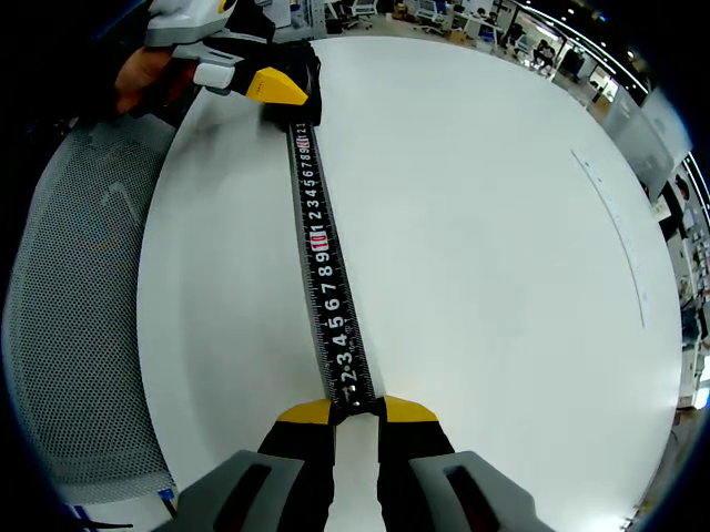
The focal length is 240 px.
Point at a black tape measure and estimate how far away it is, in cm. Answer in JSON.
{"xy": [334, 320], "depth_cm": 11.9}
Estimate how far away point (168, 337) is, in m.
0.133
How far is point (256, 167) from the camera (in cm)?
17.5
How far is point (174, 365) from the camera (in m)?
0.127
